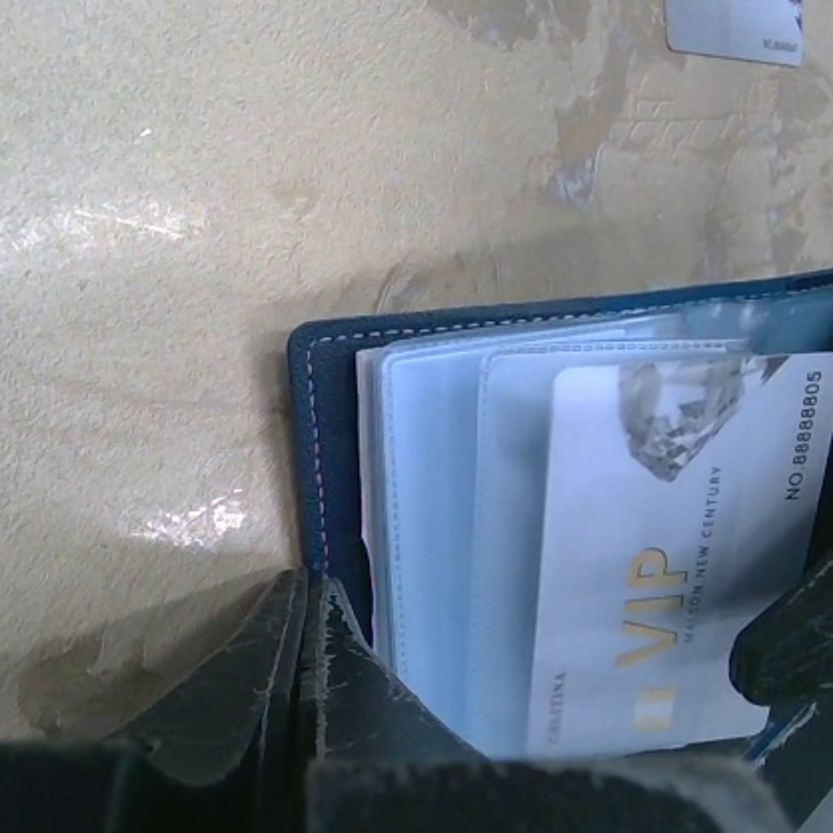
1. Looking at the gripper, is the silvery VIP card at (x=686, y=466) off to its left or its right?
right
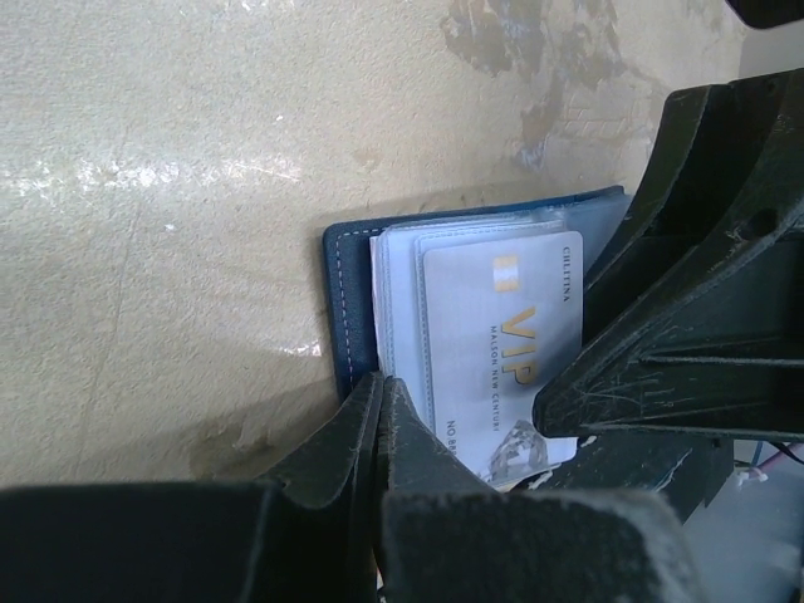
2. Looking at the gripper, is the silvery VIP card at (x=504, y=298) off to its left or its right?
right
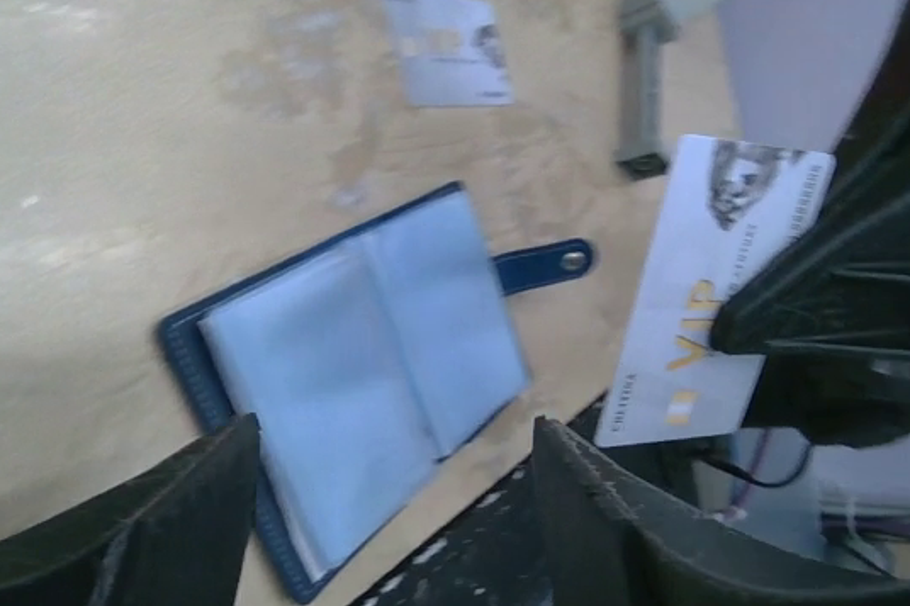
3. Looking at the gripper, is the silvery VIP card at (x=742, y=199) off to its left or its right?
right
